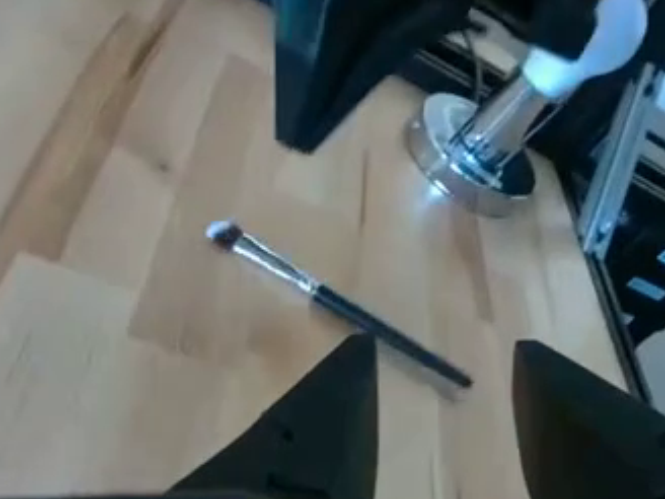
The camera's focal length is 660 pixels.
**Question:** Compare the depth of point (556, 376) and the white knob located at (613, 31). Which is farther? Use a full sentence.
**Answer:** Depth comparison of point (556, 376) and the white knob located at (613, 31): the farther is the white knob located at (613, 31).

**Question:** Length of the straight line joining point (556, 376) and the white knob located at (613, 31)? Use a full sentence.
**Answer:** The segment joining point (556, 376) and the white knob located at (613, 31) has a length of 32.6cm.

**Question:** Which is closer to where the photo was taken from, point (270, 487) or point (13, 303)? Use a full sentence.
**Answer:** In this photo, of point (270, 487) and point (13, 303), the one closer to the camera is point (270, 487).

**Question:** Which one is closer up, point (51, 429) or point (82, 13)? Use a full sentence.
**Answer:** Of point (51, 429) and point (82, 13), the shallower in depth is point (51, 429).

